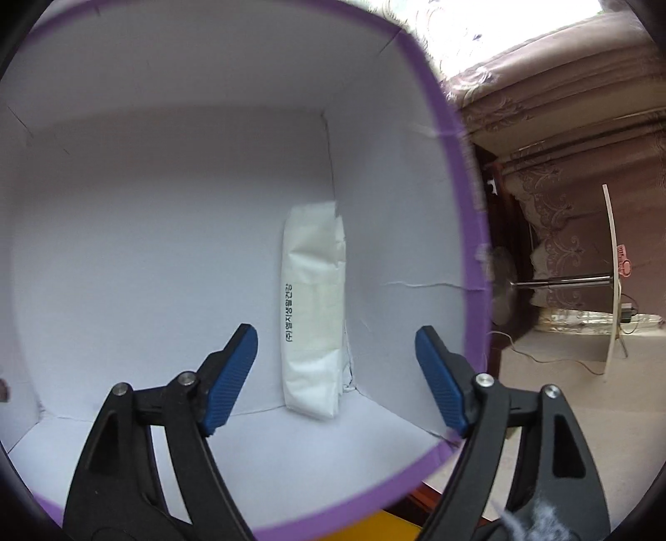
> Compared with the point at (188, 387), is the point at (207, 455) farther from the camera?
No.
> The point at (275, 472) from the point at (192, 461), distance in centimetres? Just the number.
11.6
> Find the depth of the point at (484, 259). In centimetres, please. Just the number.
9.8
> How far off is the point at (192, 461) from whoever took this picture in centimetres? Just the number.
4.2
> depth from camera for the point at (452, 408)
In centimetres, please. Just the number.
6.6
> How far from the camera would you say the point at (541, 317) is in centimetres? Just the number.
113.1
> What is the depth value of the point at (275, 472) in centimetres? Just the number.
12.0
